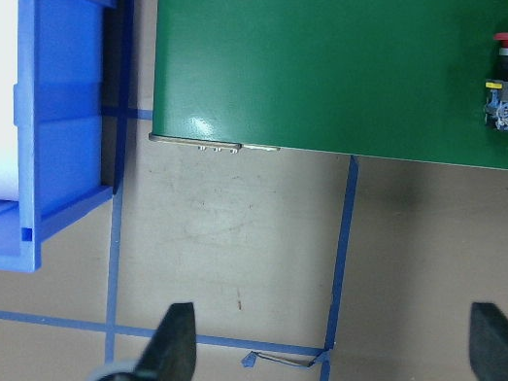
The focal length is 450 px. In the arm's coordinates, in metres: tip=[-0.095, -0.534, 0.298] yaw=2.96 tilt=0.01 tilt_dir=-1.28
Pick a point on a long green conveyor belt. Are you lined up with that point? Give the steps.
Long green conveyor belt: pixel (278, 55)
Spot straight below the gripper: (317, 174)
Gap right in the image ≈ -0.033 m
Gap up in the image ≈ 0.114 m
Image right, in the arm's axes = (cos(yaw), sin(yaw)) = (cos(2.96), sin(2.96)) = (-0.984, 0.181)
Image up, in the arm's axes = (-sin(yaw), cos(yaw)) = (-0.181, -0.984)
Move = gap right × image right + gap up × image up = -0.033 × (-0.984, 0.181) + 0.114 × (-0.181, -0.984) = (0.012, -0.118) m
Goal = tip + move = (-0.095, -0.534) + (0.012, -0.118) = (-0.083, -0.652) m
Distance to move = √(0.012² + (-0.118)²) = 0.119 m
Lined up (within 0.02 m)? 0.119 ≥ 0.02, so no
